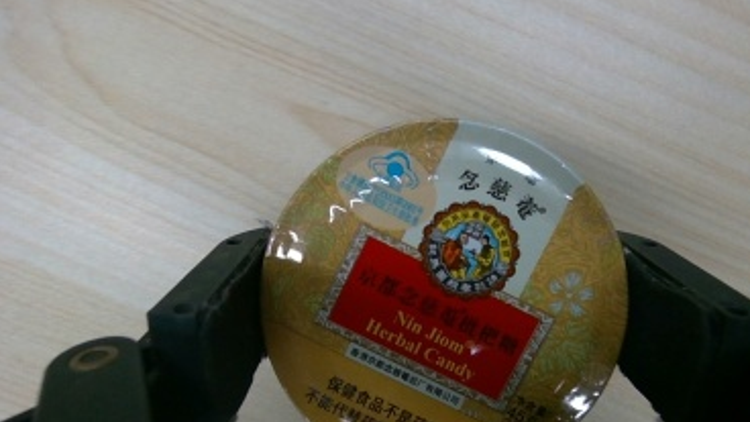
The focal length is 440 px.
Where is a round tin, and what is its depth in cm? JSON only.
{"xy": [443, 272], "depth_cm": 7.1}
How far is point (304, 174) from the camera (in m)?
0.12
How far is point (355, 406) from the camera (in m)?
0.07
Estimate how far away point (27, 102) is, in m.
0.12
